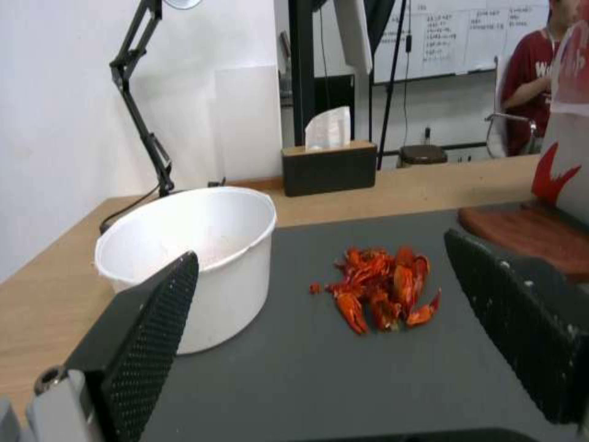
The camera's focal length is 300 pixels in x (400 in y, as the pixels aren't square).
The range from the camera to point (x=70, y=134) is 76.2cm.
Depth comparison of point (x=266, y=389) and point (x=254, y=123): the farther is point (x=254, y=123).
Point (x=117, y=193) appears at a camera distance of 82.4cm.
